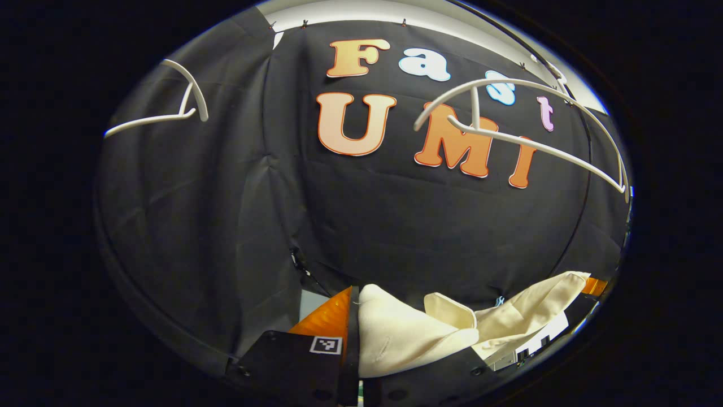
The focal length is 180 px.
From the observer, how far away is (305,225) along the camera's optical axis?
1.037 meters

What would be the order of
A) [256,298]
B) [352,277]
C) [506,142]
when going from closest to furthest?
[506,142]
[256,298]
[352,277]

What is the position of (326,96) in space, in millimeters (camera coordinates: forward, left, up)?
(674, 160, 568)

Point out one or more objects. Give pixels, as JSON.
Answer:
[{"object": "cream garment", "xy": [406, 339]}, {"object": "bare white hanger", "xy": [525, 141]}]

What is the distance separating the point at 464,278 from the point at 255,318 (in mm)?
1301

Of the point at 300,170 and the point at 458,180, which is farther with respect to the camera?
the point at 300,170

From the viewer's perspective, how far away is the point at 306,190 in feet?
3.092

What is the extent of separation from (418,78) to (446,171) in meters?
0.512

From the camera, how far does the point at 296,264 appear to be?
105.9cm

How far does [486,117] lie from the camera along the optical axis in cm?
61.1

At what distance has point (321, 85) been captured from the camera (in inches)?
25.60

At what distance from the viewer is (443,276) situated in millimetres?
962

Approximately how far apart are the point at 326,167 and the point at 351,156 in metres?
0.142

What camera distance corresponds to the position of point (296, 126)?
808 millimetres

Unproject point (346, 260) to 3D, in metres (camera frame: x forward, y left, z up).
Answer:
(1.018, 0.086, -0.370)

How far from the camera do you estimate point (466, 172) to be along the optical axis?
719 mm

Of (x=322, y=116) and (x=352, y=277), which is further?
(x=352, y=277)

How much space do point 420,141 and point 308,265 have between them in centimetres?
106.9
